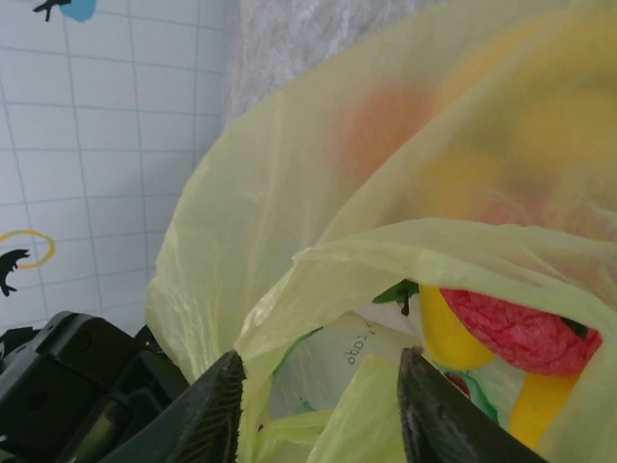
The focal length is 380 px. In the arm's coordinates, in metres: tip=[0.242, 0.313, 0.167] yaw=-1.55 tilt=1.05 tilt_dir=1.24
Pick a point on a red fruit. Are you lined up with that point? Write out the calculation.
Red fruit: at (530, 333)
Going straight down, the gripper lands at: (498, 313)
Gap right in the image ≈ 0.010 m
Gap up in the image ≈ -0.004 m
Image right, in the arm's axes = (cos(yaw), sin(yaw)) = (cos(-1.55), sin(-1.55)) = (0.021, -1.000)
Image up, in the arm's axes = (-sin(yaw), cos(yaw)) = (1.000, 0.021)
Move = gap right * image right + gap up * image up = 0.010 * (0.021, -1.000) + (-0.004) * (1.000, 0.021) = (-0.004, -0.010) m
Goal = tip + move = (0.242, 0.313) + (-0.004, -0.010) = (0.238, 0.303) m
Length of the move = sqrt((-0.004)^2 + (-0.010)^2) = 0.011 m
Lined up (within 0.02 m)? 0.011 < 0.02, so yes
